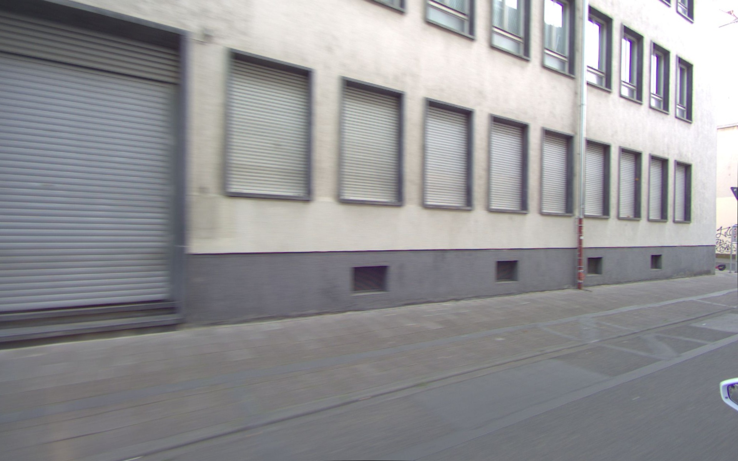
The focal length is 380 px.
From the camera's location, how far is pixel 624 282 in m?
11.0

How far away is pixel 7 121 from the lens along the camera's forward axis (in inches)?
177

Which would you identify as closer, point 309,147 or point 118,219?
point 118,219

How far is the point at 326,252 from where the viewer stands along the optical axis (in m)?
6.27

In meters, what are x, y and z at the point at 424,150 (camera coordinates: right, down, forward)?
(1.05, -1.59, 7.50)

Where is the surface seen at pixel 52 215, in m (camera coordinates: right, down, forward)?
(-3.99, -0.22, 4.74)

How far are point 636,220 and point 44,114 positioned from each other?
14274 millimetres

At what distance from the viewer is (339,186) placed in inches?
258

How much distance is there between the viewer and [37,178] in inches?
183

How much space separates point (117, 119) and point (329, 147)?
297cm

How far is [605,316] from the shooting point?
7237 mm

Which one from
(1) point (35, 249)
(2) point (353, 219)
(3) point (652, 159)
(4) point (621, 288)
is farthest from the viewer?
(3) point (652, 159)

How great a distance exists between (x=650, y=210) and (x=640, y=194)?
1.16 meters

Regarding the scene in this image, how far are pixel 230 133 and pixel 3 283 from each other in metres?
3.23

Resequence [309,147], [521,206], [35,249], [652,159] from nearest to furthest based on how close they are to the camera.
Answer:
[35,249]
[309,147]
[521,206]
[652,159]

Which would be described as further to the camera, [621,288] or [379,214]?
[621,288]

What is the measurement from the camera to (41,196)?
4.67 metres

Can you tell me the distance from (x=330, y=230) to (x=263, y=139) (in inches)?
68.1

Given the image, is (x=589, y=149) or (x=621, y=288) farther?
(x=589, y=149)

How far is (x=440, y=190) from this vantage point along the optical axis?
776 centimetres

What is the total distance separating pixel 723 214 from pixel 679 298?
20.5 m

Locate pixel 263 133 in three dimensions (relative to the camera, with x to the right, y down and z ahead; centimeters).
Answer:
(-168, -149, 586)

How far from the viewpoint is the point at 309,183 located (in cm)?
602
